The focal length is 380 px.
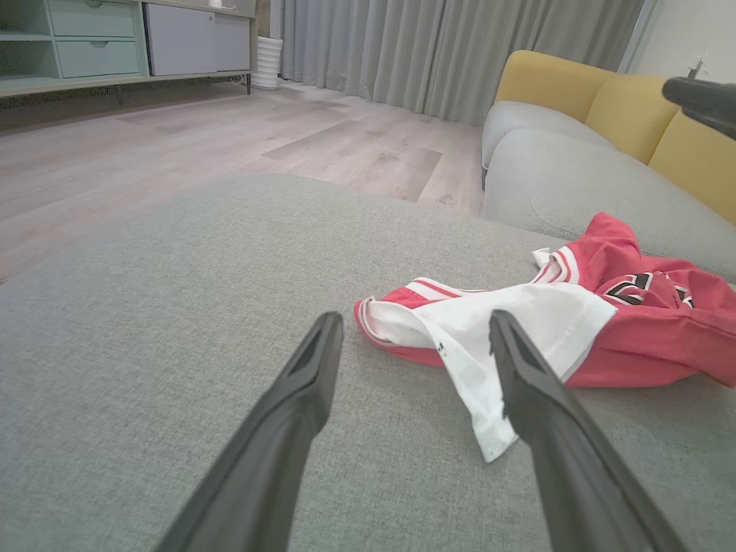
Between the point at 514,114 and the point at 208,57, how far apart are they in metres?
1.785

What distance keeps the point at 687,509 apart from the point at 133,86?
298.8cm

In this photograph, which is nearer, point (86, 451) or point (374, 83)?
point (86, 451)

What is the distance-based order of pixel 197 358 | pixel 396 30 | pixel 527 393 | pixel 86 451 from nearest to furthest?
pixel 527 393 < pixel 86 451 < pixel 197 358 < pixel 396 30

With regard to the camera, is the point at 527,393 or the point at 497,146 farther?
the point at 497,146

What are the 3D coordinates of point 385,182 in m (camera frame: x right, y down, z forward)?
(0.083, -0.421, 1.705)

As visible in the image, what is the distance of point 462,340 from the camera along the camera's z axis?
223mm

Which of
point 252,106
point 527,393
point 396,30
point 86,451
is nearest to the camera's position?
point 527,393

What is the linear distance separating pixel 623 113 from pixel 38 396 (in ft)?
7.562

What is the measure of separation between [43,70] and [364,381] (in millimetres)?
2058

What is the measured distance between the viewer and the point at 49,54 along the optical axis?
155.2 centimetres

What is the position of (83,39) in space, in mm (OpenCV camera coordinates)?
(-1149, -961, 1635)

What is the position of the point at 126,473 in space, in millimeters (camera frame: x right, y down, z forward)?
(-111, 91, 179)

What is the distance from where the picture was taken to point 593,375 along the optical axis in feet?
0.721

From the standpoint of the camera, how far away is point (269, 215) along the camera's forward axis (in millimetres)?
397

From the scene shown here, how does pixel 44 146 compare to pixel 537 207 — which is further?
pixel 44 146

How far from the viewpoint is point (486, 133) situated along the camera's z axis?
225.9cm

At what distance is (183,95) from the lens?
8.068 ft

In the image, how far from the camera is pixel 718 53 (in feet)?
5.182

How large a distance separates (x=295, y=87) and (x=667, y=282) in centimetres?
376.3

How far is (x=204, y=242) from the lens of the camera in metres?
0.340

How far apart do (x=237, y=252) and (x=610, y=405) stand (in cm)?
30.3

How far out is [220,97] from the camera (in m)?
2.591
